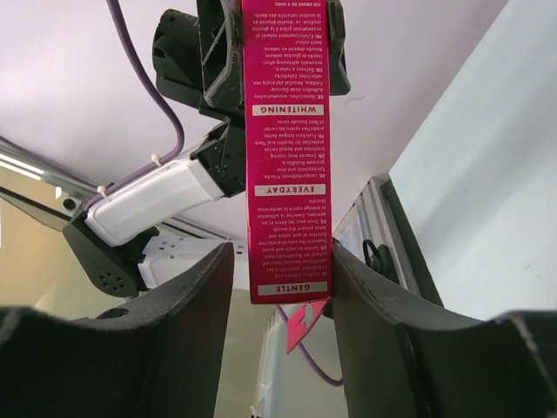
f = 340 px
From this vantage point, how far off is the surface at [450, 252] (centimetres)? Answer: In this image, the depth of the surface at [450, 252] is roughly 39.8 cm.
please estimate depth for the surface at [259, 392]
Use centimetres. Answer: The surface at [259, 392] lies at roughly 85.2 cm from the camera.
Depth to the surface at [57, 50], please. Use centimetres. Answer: The distance between the lens and the surface at [57, 50] is 61.3 cm.
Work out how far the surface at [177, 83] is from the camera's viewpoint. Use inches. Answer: Relative to the camera, the surface at [177, 83] sits at a depth of 11.5 in.
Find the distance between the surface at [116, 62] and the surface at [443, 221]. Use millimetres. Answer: Going straight from the surface at [116, 62] to the surface at [443, 221] covers 612 mm.
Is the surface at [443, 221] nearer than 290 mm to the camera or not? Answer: no
